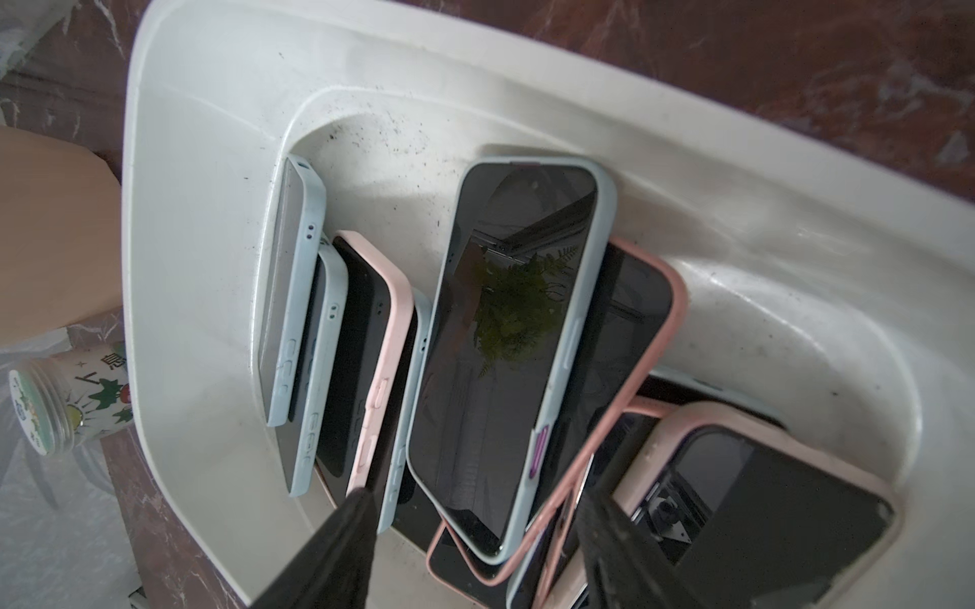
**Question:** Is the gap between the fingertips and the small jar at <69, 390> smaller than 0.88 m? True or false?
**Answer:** True

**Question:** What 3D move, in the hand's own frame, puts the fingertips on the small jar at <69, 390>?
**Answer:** Left by 0.356 m; down by 0.105 m; forward by 0.170 m

